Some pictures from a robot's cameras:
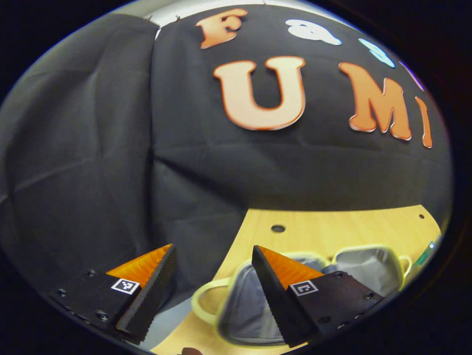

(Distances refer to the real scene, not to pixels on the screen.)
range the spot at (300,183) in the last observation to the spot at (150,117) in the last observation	28.7 in
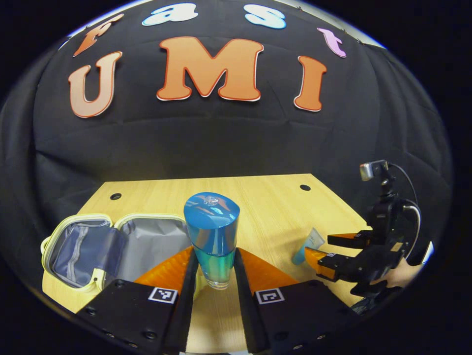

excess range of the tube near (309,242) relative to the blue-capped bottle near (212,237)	8.7 in
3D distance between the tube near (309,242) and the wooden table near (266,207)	10.8 in
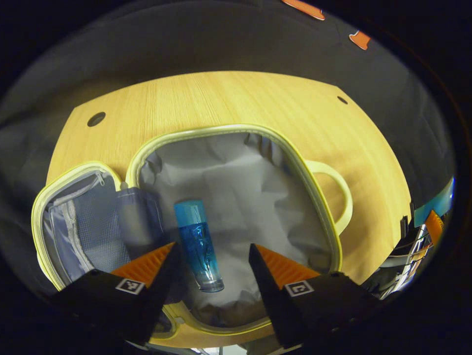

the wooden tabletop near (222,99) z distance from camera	13.7 in
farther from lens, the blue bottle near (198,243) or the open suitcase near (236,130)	the open suitcase
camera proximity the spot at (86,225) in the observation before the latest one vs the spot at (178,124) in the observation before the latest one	the spot at (86,225) in the observation before the latest one
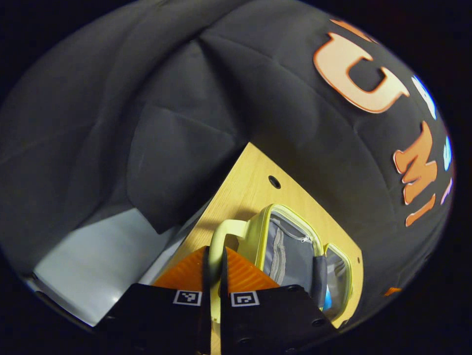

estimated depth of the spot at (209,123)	21.6 in
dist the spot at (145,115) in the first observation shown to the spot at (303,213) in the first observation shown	33.7 in
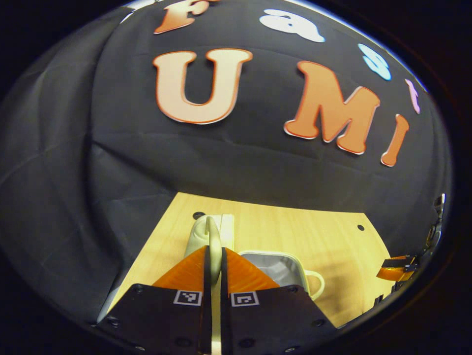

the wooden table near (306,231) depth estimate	24.3 in
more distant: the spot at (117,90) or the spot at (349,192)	the spot at (349,192)
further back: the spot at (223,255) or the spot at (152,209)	the spot at (152,209)
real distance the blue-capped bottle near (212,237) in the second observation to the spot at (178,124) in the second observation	21.8 in
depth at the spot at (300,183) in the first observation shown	24.2 in
